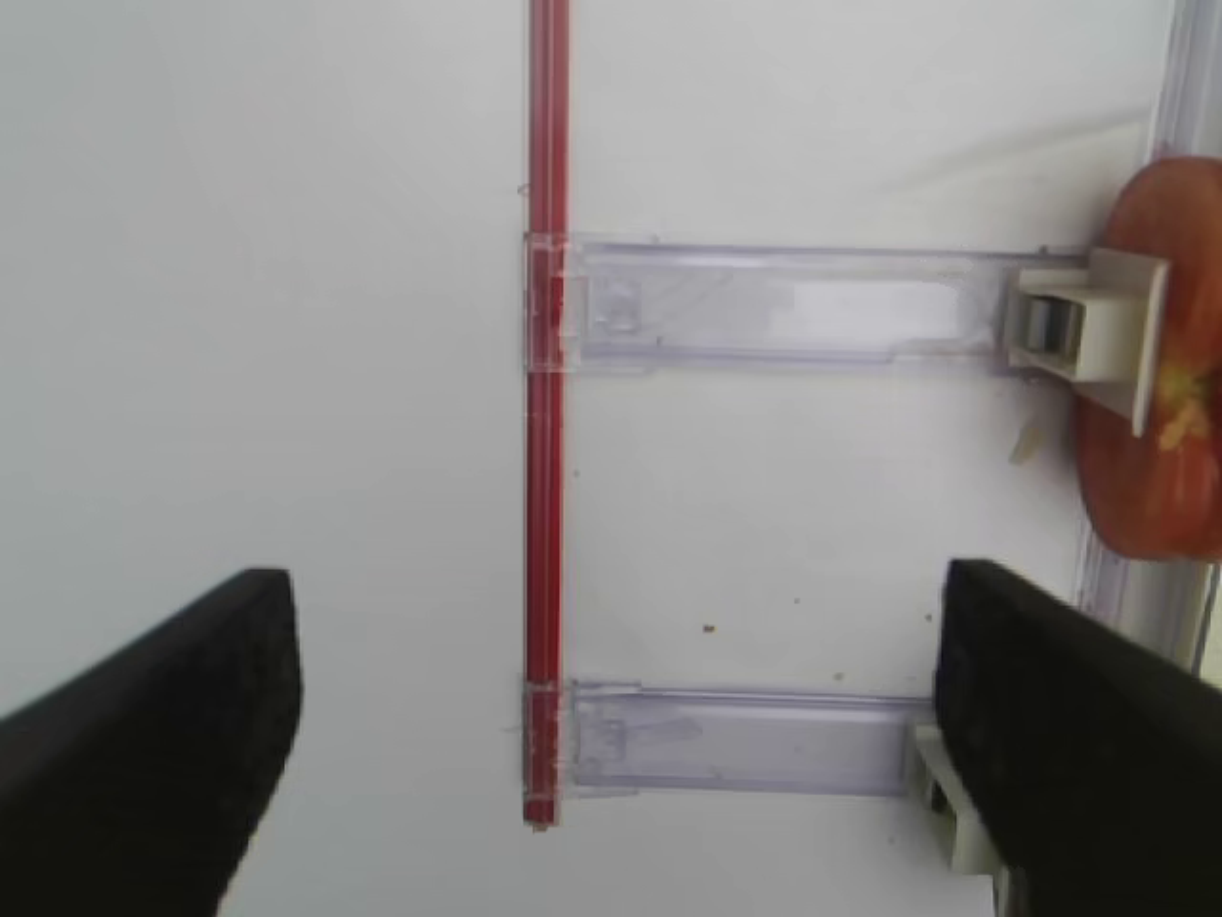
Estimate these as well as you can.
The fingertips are 15 cm off the table.
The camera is 26 cm above the table.
